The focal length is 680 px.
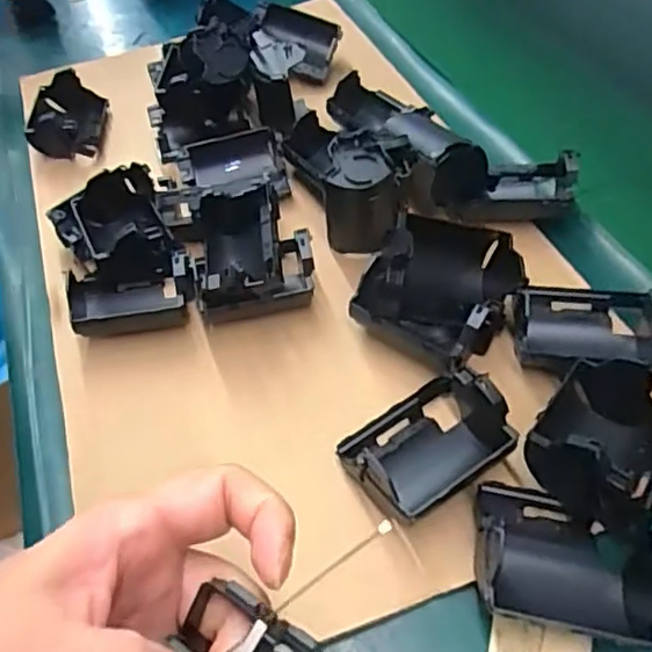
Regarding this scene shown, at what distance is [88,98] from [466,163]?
1.038ft

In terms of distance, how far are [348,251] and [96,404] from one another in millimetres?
175

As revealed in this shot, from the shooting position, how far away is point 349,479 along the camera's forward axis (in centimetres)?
33.2

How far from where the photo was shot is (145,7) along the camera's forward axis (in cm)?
66.2

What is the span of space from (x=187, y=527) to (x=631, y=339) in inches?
10.38

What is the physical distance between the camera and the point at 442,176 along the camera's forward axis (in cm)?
40.7

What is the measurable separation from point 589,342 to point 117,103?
42.4cm

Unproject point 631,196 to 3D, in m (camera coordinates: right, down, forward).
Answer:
(0.223, -0.100, 0.518)

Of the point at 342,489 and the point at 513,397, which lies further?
the point at 513,397

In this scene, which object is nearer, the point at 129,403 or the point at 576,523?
the point at 576,523

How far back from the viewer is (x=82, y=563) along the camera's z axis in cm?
19.3

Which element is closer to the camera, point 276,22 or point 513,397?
point 513,397

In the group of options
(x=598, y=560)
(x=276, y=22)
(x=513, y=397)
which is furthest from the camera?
(x=276, y=22)

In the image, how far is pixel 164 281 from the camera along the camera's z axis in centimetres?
41.6

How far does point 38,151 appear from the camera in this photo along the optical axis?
1.605 feet

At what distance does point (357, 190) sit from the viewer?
0.38 metres

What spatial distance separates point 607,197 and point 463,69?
1.124ft

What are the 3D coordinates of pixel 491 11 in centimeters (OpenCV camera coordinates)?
(20.3, -39.7, 83.0)

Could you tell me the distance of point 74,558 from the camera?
7.61 inches

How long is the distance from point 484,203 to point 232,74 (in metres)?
0.19

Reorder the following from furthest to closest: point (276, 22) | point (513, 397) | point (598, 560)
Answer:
point (276, 22)
point (513, 397)
point (598, 560)

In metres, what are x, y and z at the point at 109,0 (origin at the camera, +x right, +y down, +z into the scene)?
(-0.235, -0.354, 0.682)

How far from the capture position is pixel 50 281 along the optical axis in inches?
16.62
